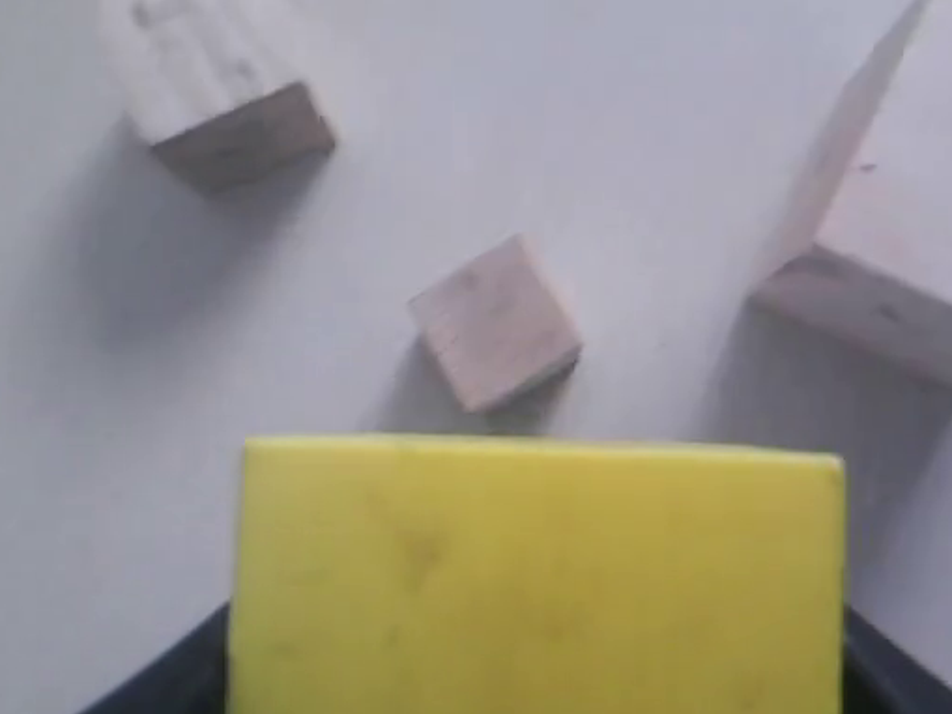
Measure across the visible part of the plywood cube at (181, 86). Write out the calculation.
True size ≈ 4.5 cm
Opposite edges: (127, 108), (277, 50)
Size in pixels = √((277 - 127)² + (108 - 50)²) = 161 px
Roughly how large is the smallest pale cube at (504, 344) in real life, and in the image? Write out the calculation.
True size ≈ 3.9 cm
Opposite edges: (462, 270), (529, 387)
Size in pixels = √((529 - 462)² + (387 - 270)²) = 135 px
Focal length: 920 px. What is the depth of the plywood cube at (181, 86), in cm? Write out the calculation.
Distance = focal length × true size / size in pixels = 920 × 4.5 / 161 = 25.7 cm
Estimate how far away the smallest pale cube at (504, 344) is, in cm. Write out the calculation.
Distance = focal length × true size / size in pixels = 920 × 3.9 / 135 = 26.6 cm
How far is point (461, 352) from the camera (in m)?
0.267
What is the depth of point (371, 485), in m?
0.082
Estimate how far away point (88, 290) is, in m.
0.309
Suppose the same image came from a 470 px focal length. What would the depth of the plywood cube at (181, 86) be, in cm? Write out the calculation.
Distance = focal length × true size / size in pixels = 470 × 4.5 / 161 = 13.1 cm
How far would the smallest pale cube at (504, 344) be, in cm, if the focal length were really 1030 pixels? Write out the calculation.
Distance = focal length × true size / size in pixels = 1030 × 3.9 / 135 = 29.8 cm
